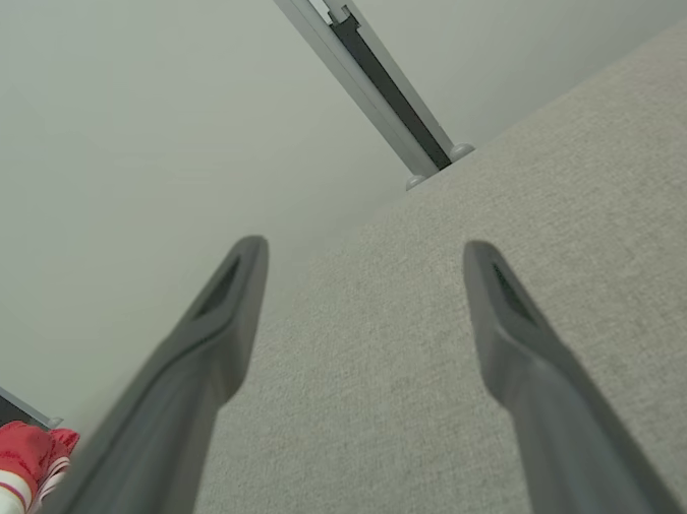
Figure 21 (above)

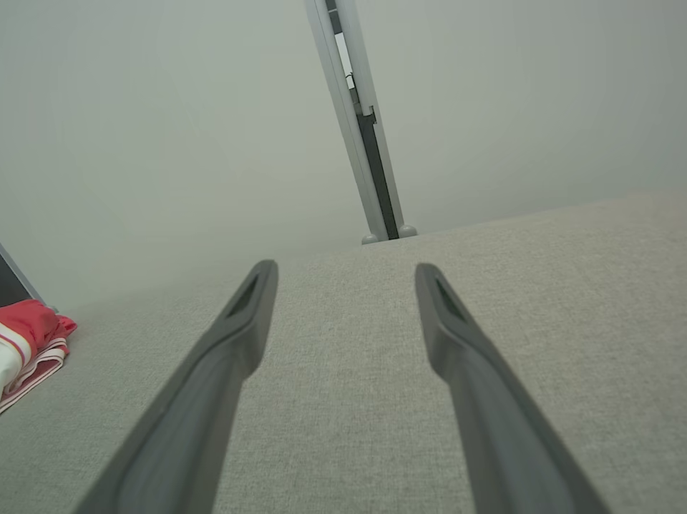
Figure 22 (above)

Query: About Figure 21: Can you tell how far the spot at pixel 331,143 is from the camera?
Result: ~29.2 in
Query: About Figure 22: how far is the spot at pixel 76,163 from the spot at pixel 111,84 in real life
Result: ~8.4 in
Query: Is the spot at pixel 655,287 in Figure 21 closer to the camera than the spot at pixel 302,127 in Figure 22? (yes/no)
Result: yes
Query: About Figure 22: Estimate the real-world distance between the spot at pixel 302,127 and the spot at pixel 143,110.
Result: ~13.1 in
